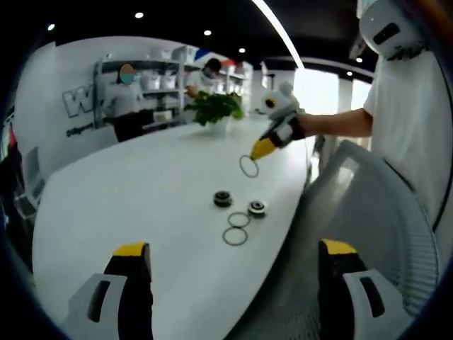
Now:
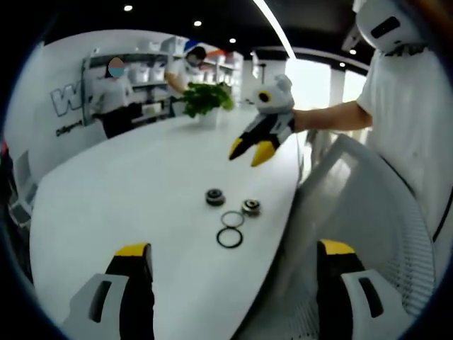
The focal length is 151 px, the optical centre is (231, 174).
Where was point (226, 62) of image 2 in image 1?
[236, 72]
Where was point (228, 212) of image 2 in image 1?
[234, 213]
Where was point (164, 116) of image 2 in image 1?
[175, 123]
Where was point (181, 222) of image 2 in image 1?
[188, 221]
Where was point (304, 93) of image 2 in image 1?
[313, 102]
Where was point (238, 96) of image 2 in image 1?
[248, 106]
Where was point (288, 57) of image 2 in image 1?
[296, 66]
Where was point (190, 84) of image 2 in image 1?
[200, 93]
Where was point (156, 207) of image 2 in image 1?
[164, 206]
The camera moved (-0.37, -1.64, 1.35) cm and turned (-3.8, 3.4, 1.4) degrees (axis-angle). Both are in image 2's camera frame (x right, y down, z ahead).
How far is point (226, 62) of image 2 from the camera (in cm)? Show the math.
Same point in image 1: (236, 72)
Lens distortion: too large to triangulate
Depth ~ 335.9 cm
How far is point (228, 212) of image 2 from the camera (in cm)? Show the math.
Same point in image 1: (234, 213)
Lens distortion: small
Without the rotation = (234, 213) rotated by (3.8, -3.4, -1.4) degrees = (226, 203)
Shift in y = 203 - 212 = -9 px, too small to triangulate
Depth ~ 30.5 cm
